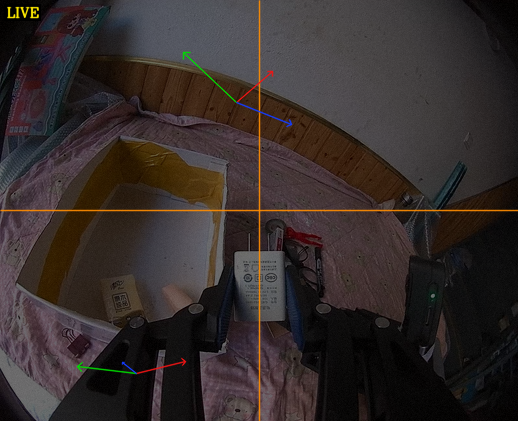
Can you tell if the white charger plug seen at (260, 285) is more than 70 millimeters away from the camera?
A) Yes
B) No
A

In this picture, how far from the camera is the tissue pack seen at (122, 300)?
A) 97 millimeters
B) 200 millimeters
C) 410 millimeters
B

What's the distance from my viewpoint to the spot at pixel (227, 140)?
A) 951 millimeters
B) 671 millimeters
B

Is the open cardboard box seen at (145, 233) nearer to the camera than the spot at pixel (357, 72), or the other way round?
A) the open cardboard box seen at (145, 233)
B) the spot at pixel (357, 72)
A

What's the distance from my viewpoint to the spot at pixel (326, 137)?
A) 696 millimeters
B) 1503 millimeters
A

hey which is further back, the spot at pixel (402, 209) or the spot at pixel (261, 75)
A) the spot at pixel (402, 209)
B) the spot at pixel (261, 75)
A

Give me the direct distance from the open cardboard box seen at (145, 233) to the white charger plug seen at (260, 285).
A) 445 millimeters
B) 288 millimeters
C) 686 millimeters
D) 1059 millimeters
B

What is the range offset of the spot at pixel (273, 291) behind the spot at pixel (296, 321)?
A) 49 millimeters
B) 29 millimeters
B

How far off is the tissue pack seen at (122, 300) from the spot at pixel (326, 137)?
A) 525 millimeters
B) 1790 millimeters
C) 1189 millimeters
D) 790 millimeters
D

